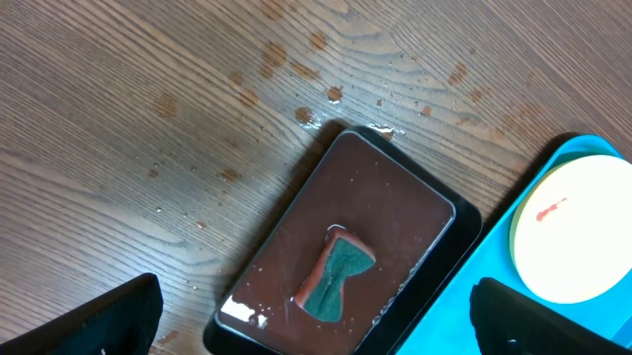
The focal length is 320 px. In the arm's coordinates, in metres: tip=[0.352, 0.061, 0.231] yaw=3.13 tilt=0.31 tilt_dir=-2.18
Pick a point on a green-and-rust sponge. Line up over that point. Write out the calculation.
Green-and-rust sponge: at (348, 257)
Spot straight below the gripper: (274, 165)
Offset right in the image ~ 0.072 m
Offset up in the image ~ -0.093 m
Image right, in the arm's axes = (cos(yaw), sin(yaw)) = (cos(3.13), sin(3.13)) = (-1.000, 0.012)
Image up, in the arm's axes = (-sin(yaw), cos(yaw)) = (-0.012, -1.000)
Move = offset right * image right + offset up * image up = 0.072 * (-1.000, 0.012) + (-0.093) * (-0.012, -1.000) = (-0.071, 0.094) m
Goal = tip + move = (0.352, 0.061) + (-0.071, 0.094) = (0.281, 0.155) m
Distance to move = sqrt((-0.071)**2 + 0.094**2) = 0.118 m
Lined up before moving (within 0.02 m)? 0.118 >= 0.02, so no
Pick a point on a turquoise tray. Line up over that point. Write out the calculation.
Turquoise tray: at (441, 335)
Spot straight below the gripper: (274, 165)
Offset right in the image ~ 0.206 m
Offset up in the image ~ -0.221 m
Image right, in the arm's axes = (cos(yaw), sin(yaw)) = (cos(3.13), sin(3.13)) = (-1.000, 0.012)
Image up, in the arm's axes = (-sin(yaw), cos(yaw)) = (-0.012, -1.000)
Move = offset right * image right + offset up * image up = 0.206 * (-1.000, 0.012) + (-0.221) * (-0.012, -1.000) = (-0.203, 0.223) m
Goal = tip + move = (0.352, 0.061) + (-0.203, 0.223) = (0.149, 0.284) m
Distance to move = sqrt((-0.203)**2 + 0.223**2) = 0.302 m
Lined up before moving (within 0.02 m)? 0.302 >= 0.02, so no
